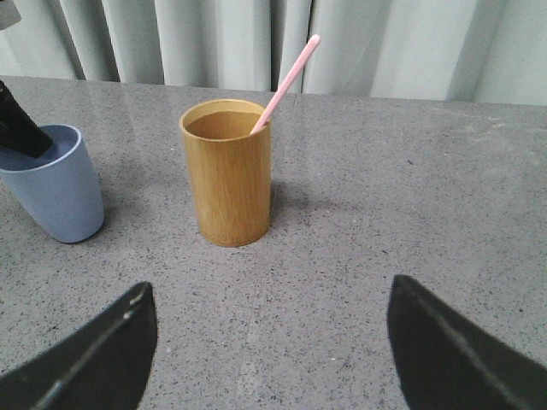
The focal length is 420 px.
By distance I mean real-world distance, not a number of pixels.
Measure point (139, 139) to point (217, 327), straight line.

Close to 34 cm.

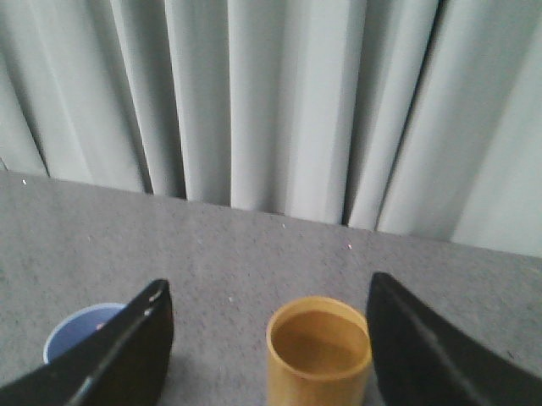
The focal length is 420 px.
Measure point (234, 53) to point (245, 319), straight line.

Close to 34 cm.

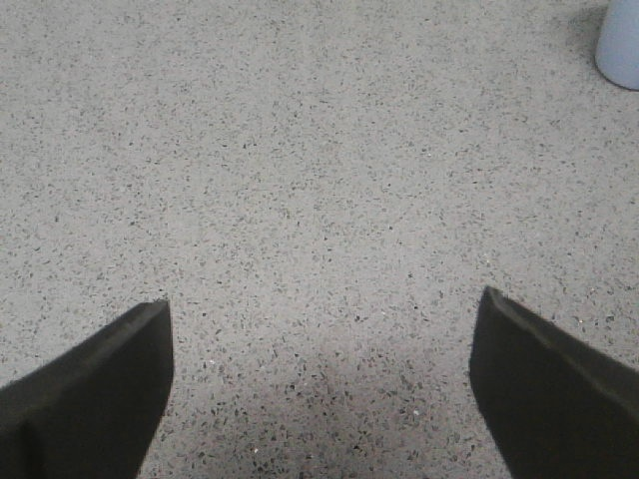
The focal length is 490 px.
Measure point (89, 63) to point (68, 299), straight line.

Close to 20 cm.

